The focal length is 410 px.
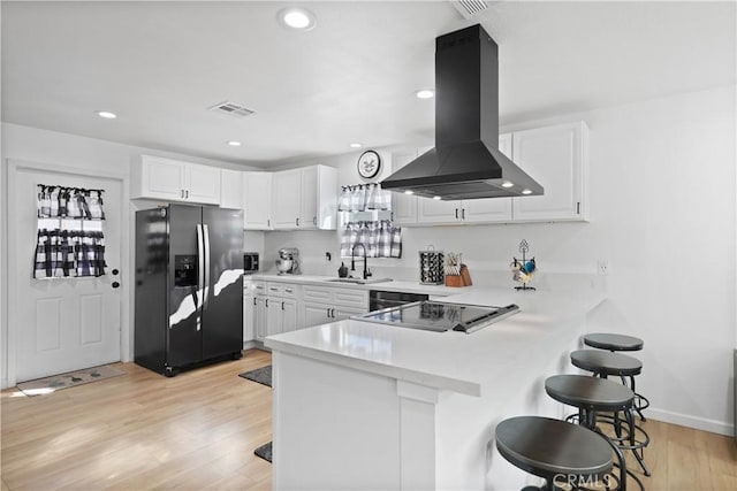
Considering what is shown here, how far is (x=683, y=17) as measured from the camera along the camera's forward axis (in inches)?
79.5

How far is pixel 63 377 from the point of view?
3.97 m

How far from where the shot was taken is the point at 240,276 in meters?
4.69

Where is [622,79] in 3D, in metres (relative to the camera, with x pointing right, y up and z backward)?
(1.73, 1.13, -2.78)

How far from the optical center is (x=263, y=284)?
16.4ft

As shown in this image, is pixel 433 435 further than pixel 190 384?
No

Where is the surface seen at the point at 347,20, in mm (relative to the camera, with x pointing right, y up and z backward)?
(-106, 1123, -2033)

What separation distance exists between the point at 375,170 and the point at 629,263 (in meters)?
2.63

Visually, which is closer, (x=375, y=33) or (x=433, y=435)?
(x=433, y=435)

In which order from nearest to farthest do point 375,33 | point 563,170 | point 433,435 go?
point 433,435 < point 375,33 < point 563,170

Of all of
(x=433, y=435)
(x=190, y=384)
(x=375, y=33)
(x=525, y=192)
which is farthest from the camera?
(x=190, y=384)

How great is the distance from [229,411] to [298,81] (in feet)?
8.36

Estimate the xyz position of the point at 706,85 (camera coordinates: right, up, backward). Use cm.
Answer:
(237, 112, -287)

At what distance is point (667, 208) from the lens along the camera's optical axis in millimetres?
3090

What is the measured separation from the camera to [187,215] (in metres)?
4.19

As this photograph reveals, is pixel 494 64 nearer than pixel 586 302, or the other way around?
pixel 494 64

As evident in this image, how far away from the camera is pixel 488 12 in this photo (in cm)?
198

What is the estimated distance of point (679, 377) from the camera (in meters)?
3.05

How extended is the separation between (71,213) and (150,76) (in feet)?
7.27

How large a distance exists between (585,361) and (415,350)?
4.66 feet

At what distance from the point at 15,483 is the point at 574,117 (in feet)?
15.0

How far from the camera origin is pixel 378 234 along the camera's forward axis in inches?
183

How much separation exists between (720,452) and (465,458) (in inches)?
91.4
